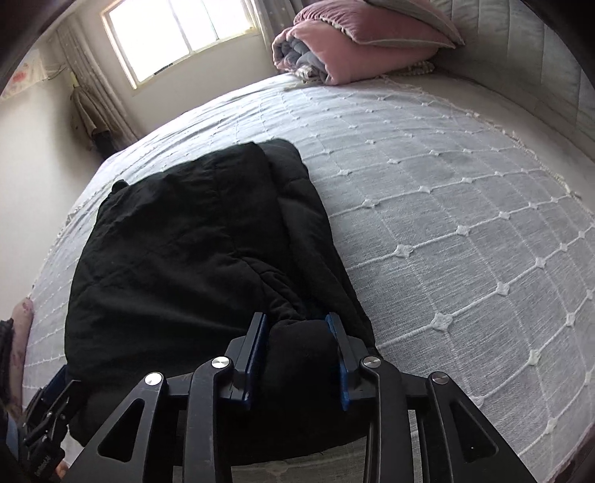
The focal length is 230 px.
Point to the black coat, then give the depth in mm.
[193, 242], 148 mm
What's the z-distance of the point at [423, 203] from the camera? Reply in plain English.
It's roughly 217 mm from the lens.
